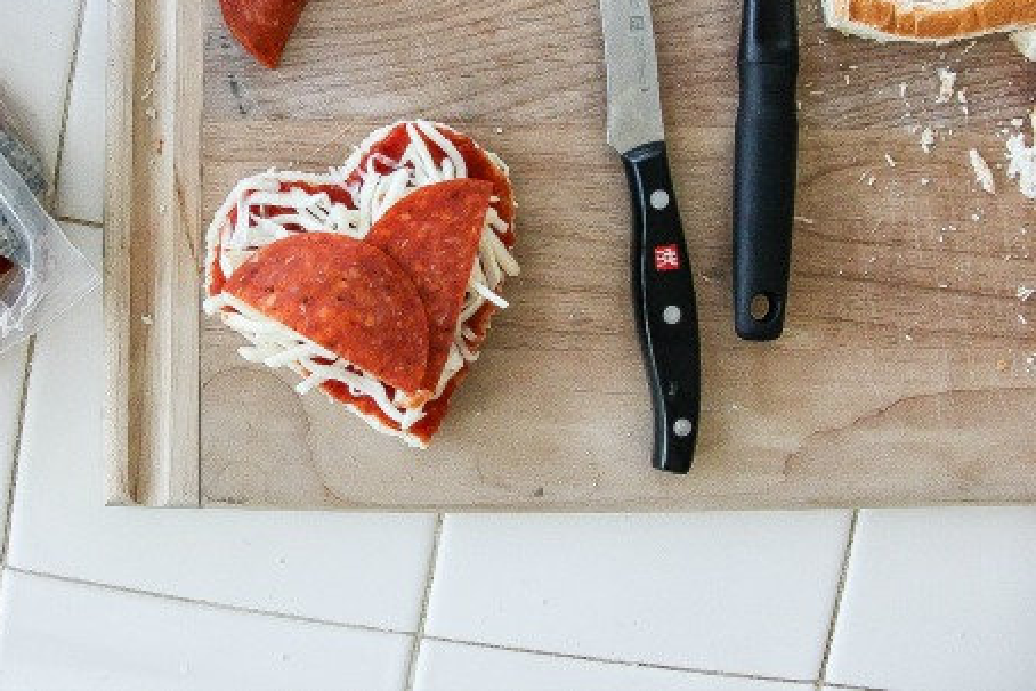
The real width of the second knife handle at column 665, row 306 is roughly 2.0 cm.
In reality, the half-moon pepperoni slice at column 436, row 261 is 3.6 cm wide.
At full length, the second knife handle at column 665, row 306 measures close to 11.3 cm.
The true width of the heart-shaped pizza is 10.0 cm.
The distance of the heart-shaped pizza at column 370, row 272 from the second knife handle at column 665, row 306 is about 10.8 cm.
Taking its longest dimension, the half-moon pepperoni slice at column 436, row 261 measures about 7.1 cm.
